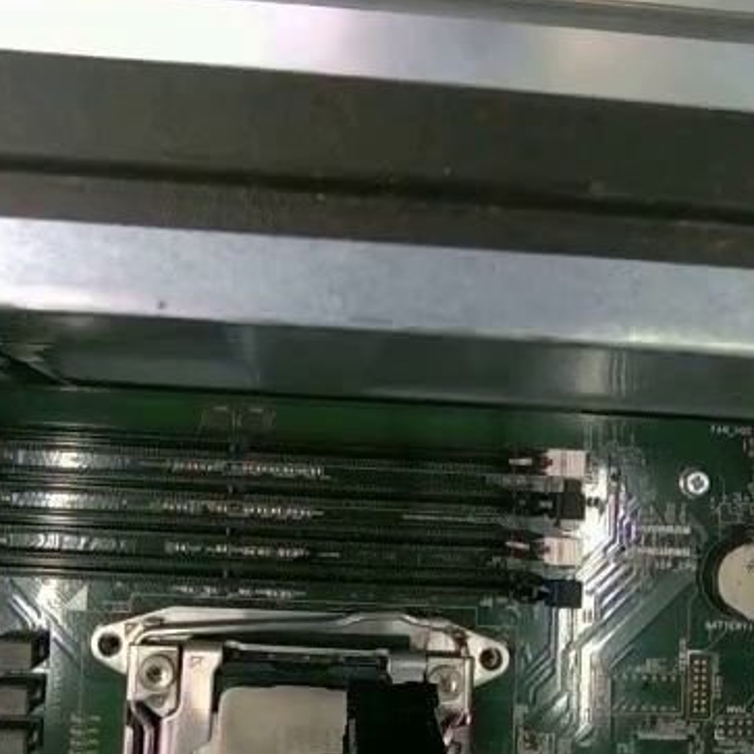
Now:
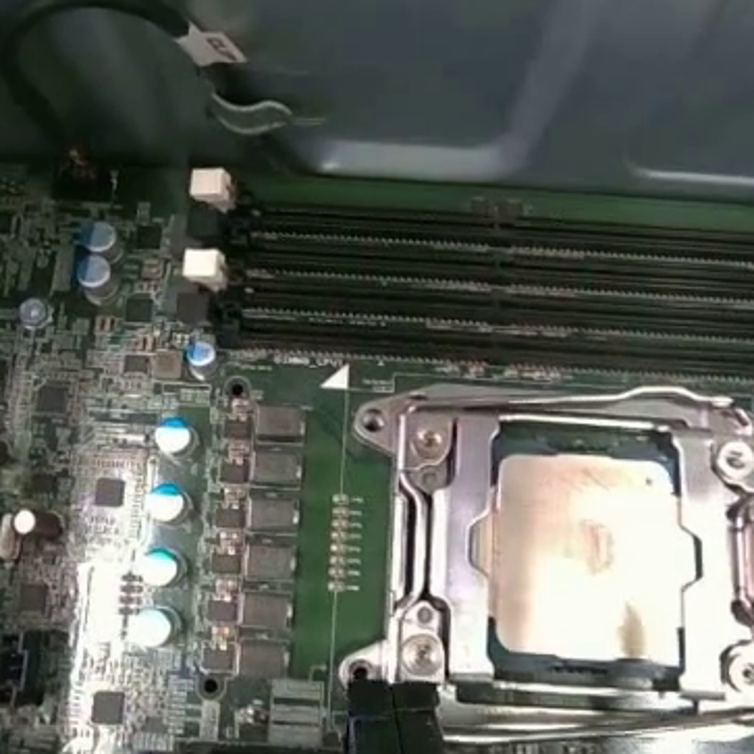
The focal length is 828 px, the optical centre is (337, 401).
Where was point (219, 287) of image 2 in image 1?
out of view
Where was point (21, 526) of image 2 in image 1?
out of view
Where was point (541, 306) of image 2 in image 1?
[275, 526]
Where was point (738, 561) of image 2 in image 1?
out of view
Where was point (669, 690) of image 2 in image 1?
out of view
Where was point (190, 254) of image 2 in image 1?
out of view
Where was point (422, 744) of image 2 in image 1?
on the gripper
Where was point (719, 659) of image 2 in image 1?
out of view
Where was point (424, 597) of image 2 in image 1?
out of view
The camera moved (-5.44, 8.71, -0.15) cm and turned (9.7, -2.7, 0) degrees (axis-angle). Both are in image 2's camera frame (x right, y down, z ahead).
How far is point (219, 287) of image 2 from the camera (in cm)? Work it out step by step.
Match in image 1: out of view, so can't triangulate
Depth by eye: about 18.7 cm
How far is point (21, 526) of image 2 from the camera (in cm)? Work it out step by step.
Match in image 1: out of view, so can't triangulate
Depth by eye: about 17.2 cm
